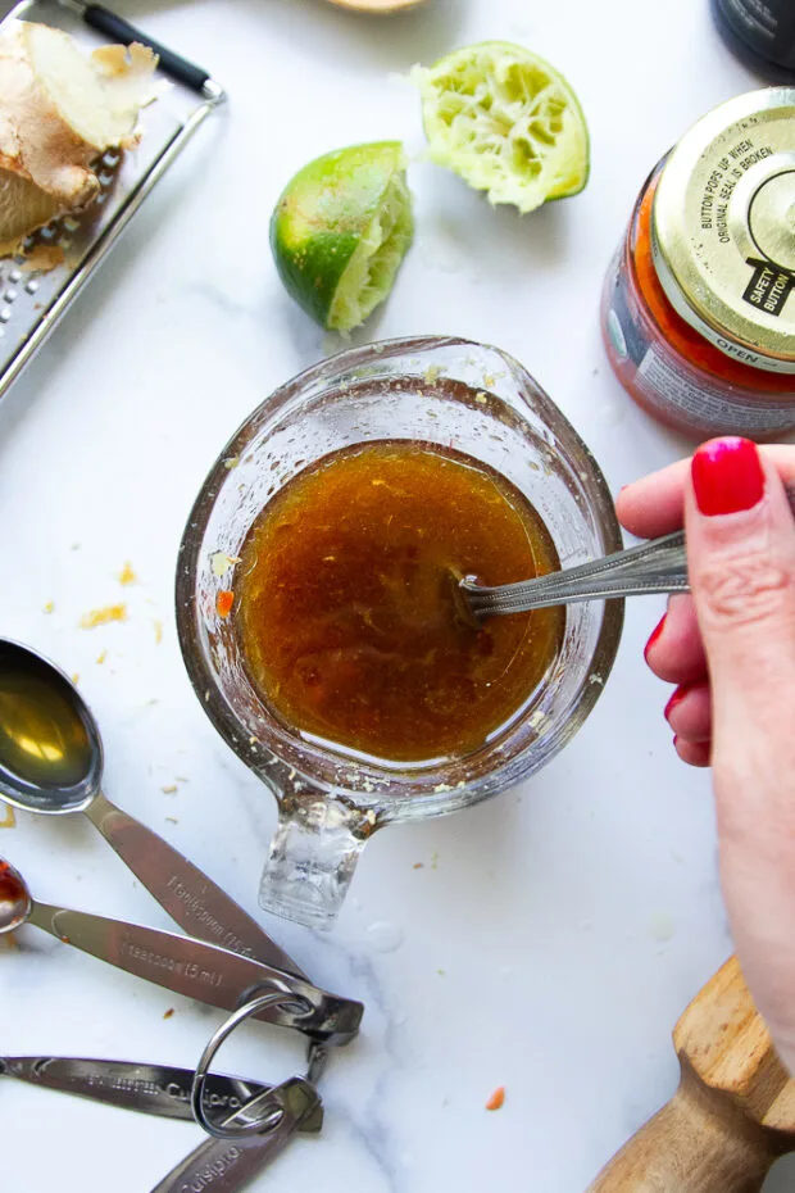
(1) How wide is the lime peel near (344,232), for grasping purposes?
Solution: 47 mm.
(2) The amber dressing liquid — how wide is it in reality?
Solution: 79 mm.
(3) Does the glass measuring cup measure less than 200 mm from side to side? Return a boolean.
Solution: True
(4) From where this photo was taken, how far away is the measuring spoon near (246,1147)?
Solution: 412 mm.
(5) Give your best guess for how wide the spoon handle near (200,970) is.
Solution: 14 mm.
